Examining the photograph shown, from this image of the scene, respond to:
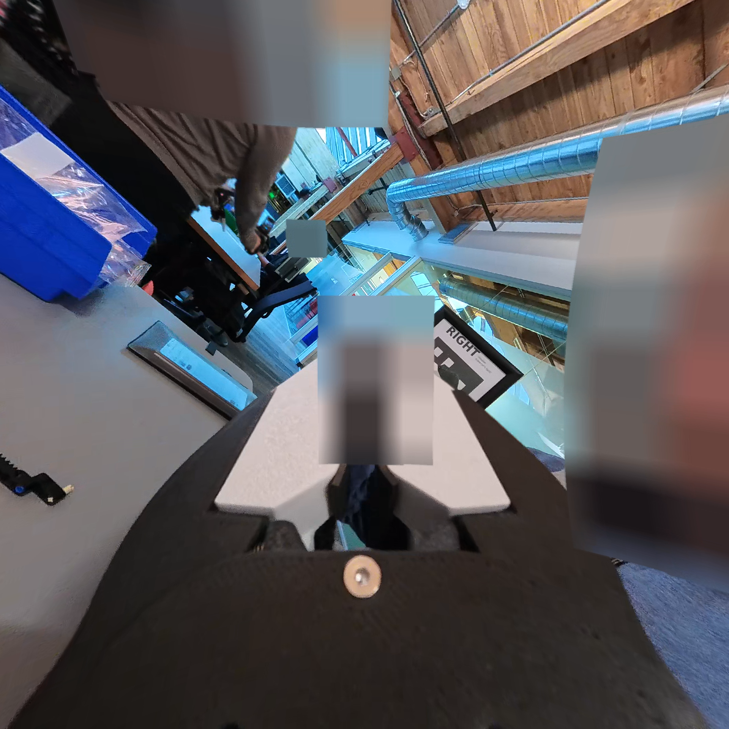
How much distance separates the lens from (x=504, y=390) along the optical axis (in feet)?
2.241

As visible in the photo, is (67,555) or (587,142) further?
(587,142)

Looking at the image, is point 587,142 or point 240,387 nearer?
point 240,387

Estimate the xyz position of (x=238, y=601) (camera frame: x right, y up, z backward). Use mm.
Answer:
(-19, -36, -47)

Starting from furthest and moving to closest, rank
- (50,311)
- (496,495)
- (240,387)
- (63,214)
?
1. (240,387)
2. (50,311)
3. (63,214)
4. (496,495)

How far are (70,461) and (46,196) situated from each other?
0.250 meters

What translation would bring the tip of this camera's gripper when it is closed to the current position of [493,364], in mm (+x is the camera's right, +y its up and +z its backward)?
(294, -15, -549)

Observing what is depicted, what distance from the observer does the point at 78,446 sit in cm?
25.7

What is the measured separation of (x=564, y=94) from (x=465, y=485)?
3.561 m

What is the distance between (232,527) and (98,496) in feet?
0.880

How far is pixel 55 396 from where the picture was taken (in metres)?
0.270

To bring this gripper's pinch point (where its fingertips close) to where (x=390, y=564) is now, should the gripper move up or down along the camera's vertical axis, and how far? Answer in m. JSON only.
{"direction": "down", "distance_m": 0.049}

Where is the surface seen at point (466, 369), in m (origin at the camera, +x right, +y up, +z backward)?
(0.239, -0.011, -0.716)

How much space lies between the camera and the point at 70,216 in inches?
11.88

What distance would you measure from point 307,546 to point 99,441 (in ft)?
0.989

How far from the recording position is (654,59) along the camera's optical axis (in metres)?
1.879

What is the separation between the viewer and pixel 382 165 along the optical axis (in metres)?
3.833

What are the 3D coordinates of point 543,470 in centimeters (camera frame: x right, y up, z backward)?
(4.1, -2.4, -7.1)

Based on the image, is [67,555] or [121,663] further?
[67,555]

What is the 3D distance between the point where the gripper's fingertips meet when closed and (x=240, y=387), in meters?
0.454

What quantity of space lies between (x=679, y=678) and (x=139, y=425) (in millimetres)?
461

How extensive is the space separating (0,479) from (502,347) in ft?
9.785

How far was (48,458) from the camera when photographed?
231 mm

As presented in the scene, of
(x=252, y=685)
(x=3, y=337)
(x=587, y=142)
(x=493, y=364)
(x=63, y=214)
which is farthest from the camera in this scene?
(x=587, y=142)

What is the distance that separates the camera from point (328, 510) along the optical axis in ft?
0.237

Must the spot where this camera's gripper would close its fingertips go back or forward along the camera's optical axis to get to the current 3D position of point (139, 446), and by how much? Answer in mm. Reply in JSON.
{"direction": "forward", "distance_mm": 155}

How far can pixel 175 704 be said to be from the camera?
0.123ft
